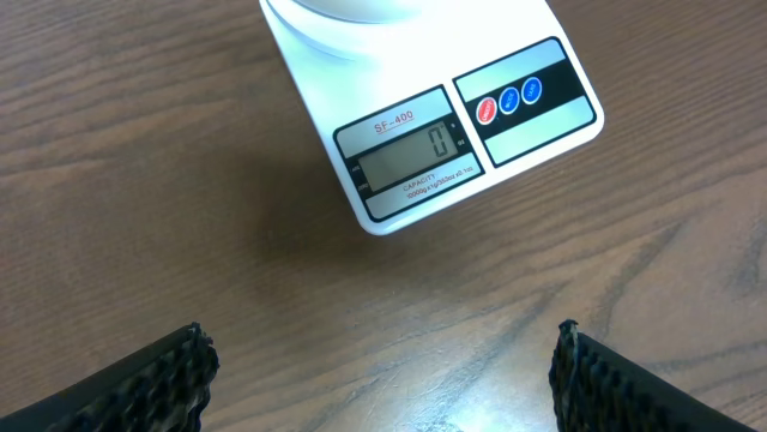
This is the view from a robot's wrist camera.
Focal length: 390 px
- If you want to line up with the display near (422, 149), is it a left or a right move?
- Right, no doubt.
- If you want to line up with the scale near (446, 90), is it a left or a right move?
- Right, no doubt.
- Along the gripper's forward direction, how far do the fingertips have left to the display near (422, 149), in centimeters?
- About 13.6 centimeters along the axis.
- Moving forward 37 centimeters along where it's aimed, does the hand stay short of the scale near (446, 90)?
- no
